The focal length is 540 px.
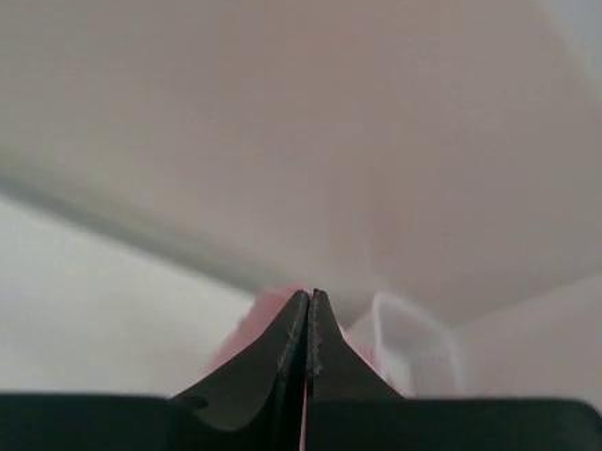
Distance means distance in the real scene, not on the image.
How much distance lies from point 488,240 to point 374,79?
37.6cm

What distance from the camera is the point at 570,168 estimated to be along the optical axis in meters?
0.641

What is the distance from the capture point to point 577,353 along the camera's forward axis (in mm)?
884

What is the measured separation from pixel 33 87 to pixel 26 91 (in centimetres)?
1.0

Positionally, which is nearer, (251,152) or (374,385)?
(374,385)

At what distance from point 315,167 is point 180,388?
31.4cm

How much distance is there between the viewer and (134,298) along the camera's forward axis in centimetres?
67.1

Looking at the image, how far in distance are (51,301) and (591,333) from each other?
0.816 metres

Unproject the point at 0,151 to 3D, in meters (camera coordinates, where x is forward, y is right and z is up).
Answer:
(0.589, -0.317, 0.078)

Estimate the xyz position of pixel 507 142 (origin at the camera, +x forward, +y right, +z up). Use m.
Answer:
(0.593, 0.230, 0.092)

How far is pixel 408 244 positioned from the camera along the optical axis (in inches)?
31.00

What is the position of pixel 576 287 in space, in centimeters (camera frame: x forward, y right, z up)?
(92.0, 48.3, -10.9)

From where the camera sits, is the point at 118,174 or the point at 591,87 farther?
the point at 118,174

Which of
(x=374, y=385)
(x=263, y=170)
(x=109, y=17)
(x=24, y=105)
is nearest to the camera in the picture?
(x=374, y=385)

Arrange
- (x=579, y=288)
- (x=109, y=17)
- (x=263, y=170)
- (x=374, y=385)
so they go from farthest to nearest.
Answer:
(x=579, y=288)
(x=263, y=170)
(x=109, y=17)
(x=374, y=385)

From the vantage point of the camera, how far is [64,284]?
61.1 cm

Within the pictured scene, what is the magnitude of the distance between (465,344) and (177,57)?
0.796 meters

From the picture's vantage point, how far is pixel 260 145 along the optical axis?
58.8 cm

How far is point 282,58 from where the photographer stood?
0.488m

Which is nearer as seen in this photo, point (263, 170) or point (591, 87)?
point (591, 87)

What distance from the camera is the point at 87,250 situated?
651 millimetres

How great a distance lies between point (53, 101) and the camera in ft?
1.741

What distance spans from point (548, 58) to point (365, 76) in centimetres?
17.3
